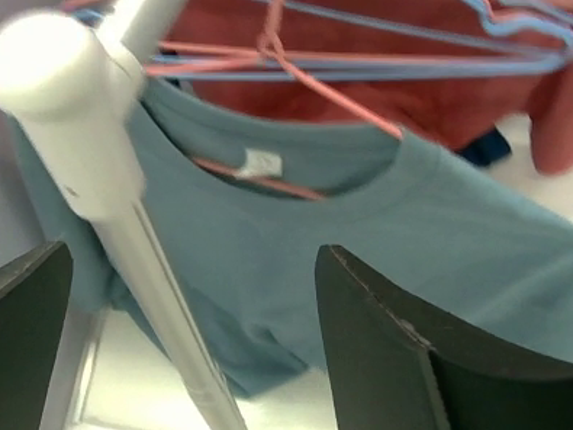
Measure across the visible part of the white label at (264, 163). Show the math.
Physical span ≈ 2.5 cm
Edge pixels: (244, 163), (282, 163)
Apparent span = 282 − 244 = 38 px
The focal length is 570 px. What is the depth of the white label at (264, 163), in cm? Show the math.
Distance = focal length × physical span ÷ apparent span = 570 × 2.5 ÷ 38 = 37.5 cm
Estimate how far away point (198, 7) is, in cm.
55.6
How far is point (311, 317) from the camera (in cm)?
47.4
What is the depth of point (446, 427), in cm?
6.8
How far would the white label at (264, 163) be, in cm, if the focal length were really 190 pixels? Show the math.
Distance = focal length × physical span ÷ apparent span = 190 × 2.5 ÷ 38 = 12.5 cm
